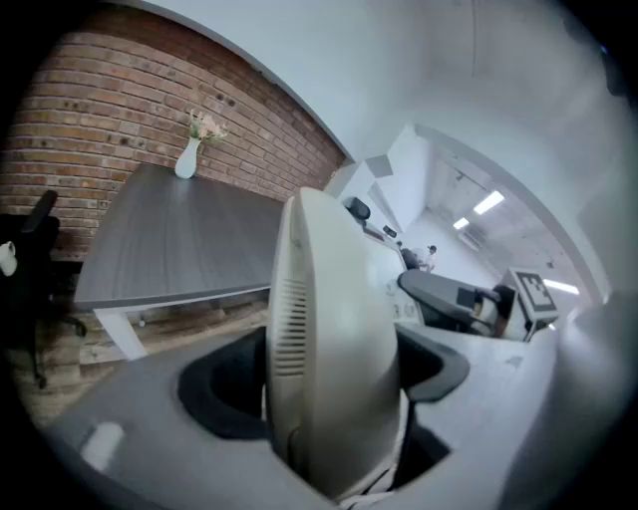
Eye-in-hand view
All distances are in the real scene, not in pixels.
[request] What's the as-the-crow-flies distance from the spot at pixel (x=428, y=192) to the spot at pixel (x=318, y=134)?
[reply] 435.2 centimetres
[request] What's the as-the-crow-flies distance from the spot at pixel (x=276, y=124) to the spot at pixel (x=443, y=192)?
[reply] 460.6 centimetres
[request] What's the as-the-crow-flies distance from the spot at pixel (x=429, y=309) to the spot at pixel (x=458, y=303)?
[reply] 2.8 centimetres
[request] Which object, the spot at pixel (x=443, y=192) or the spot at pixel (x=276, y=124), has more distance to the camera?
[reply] The spot at pixel (x=443, y=192)
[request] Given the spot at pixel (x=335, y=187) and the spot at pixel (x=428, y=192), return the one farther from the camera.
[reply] The spot at pixel (x=428, y=192)
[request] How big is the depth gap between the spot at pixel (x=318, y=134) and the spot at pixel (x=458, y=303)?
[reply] 87.0 centimetres
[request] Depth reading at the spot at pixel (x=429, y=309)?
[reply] 12.1 centimetres
